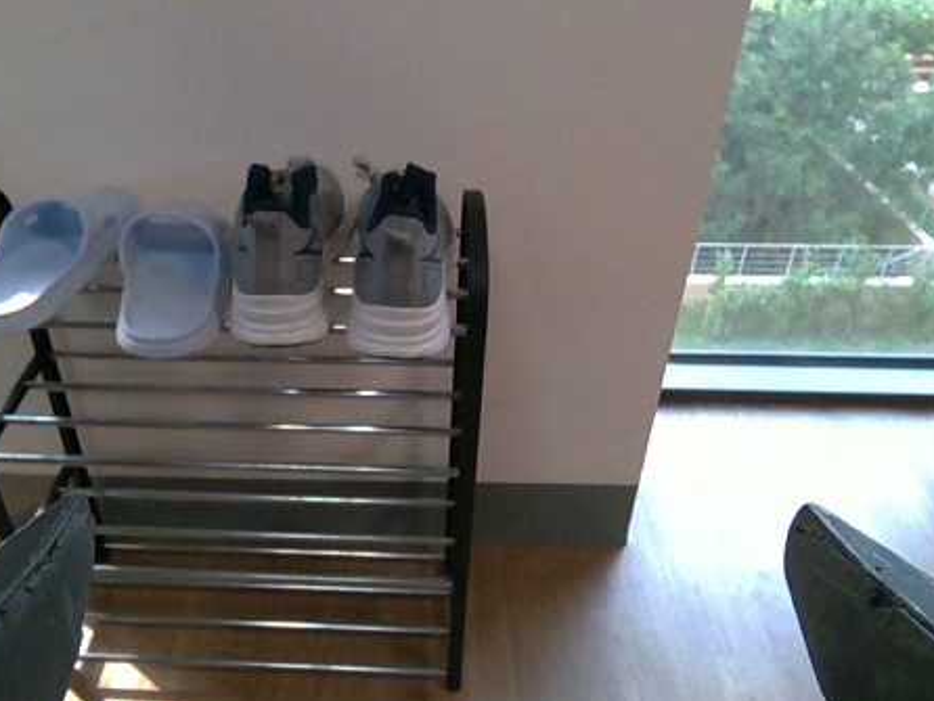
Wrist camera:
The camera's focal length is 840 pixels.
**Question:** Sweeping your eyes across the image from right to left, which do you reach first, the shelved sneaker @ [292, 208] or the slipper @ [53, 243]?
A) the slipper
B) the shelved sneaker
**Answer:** B

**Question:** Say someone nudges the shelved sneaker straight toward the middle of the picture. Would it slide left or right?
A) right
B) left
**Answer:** A

